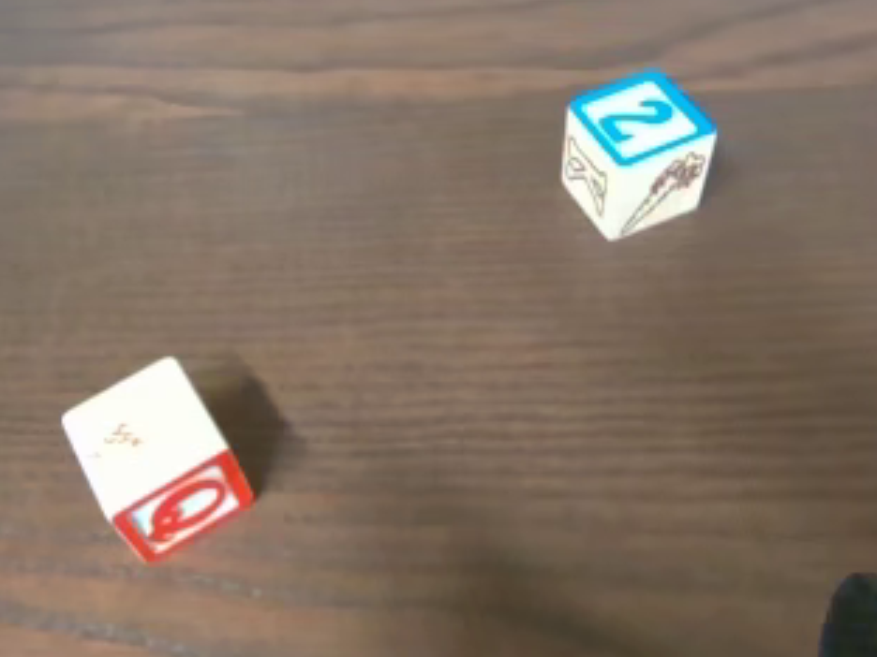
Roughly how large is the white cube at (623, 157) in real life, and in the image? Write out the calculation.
Real size: about 4.3 cm
Edges: (563, 182), (710, 123)
Apparent size = sqrt((710 - 563)^2 + (182 - 123)^2) = 158 px
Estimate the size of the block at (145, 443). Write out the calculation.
Real size: about 4.1 cm
Edges: (113, 385), (198, 537)
Apparent size = sqrt((198 - 113)^2 + (537 - 385)^2) = 174 px
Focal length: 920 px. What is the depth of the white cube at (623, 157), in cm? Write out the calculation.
Depth = focal length * real size / apparent size = 920 * 4.3 / 158 = 25.0 cm
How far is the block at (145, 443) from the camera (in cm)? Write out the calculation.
Depth = focal length * real size / apparent size = 920 * 4.1 / 174 = 21.7 cm
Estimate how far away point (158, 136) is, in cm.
30.6
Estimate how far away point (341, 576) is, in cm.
21.1
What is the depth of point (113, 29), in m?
0.34
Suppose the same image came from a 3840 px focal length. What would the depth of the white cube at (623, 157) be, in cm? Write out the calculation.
Depth = focal length * real size / apparent size = 3840 * 4.3 / 158 = 104.5 cm
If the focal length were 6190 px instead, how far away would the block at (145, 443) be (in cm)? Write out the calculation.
Depth = focal length * real size / apparent size = 6190 * 4.1 / 174 = 145.9 cm
